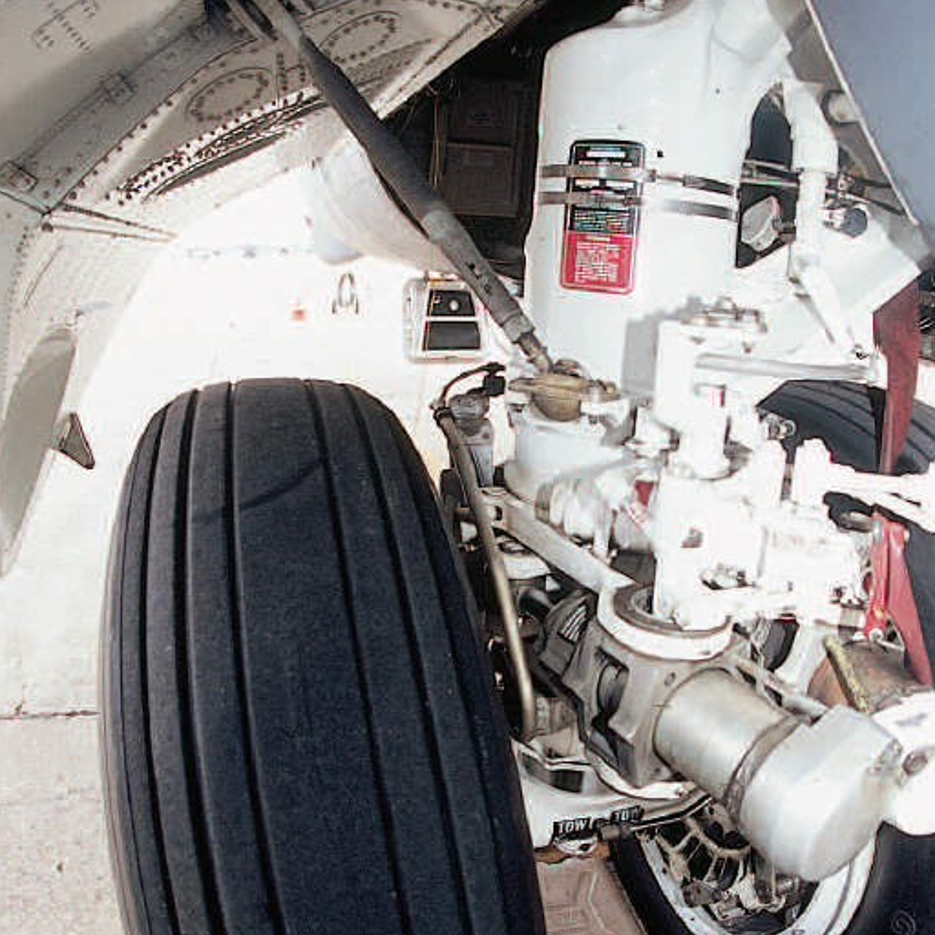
Which is closest to the camera between the black tire at 322,833 and the warning placard?

the black tire

Seen from the camera, which is farther off, the silver metal cylinder at 782,771 or pixel 450,132?

pixel 450,132

What distance is there between the black tire at 322,833 and the silver metal cylinder at 782,771 in cm? No need to be exact. Spell it out.

forty-four centimetres

Work out how far pixel 243,508 is from the camera's viewpoint. Measure in cm. No need to be exact. Spell it out.

one hundred twenty-eight centimetres

Estimate how far the warning placard at 603,216 lies from pixel 243,508 in the physical scene. Measure in cm. No need to be exact. Spell it out.

sixty centimetres

